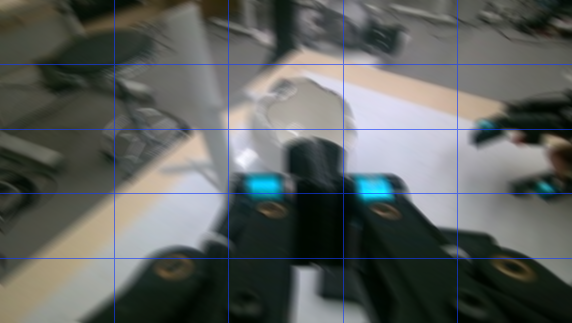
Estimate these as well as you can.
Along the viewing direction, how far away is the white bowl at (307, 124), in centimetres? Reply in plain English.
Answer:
The white bowl at (307, 124) appears at a camera distance of 41.3 cm.
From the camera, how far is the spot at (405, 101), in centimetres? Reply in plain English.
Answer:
In this image, the depth of the spot at (405, 101) is roughly 52.5 cm.
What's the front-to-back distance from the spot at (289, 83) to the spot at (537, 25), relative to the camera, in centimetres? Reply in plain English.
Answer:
Compared with the spot at (289, 83), the spot at (537, 25) is farther from the lens by 175.6 cm.
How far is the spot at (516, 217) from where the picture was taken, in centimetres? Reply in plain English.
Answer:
The depth of the spot at (516, 217) is 36.0 cm.
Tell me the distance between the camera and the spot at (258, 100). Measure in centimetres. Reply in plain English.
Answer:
Relative to the camera, the spot at (258, 100) sits at a depth of 35.0 cm.
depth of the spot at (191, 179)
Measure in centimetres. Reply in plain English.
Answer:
The spot at (191, 179) is at a depth of 40.9 cm.
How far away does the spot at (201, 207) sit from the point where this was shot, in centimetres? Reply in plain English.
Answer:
The spot at (201, 207) appears at a camera distance of 37.6 cm.
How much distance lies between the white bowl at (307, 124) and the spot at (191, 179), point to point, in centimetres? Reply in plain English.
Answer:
The straight-line distance between the white bowl at (307, 124) and the spot at (191, 179) is 17.8 cm.
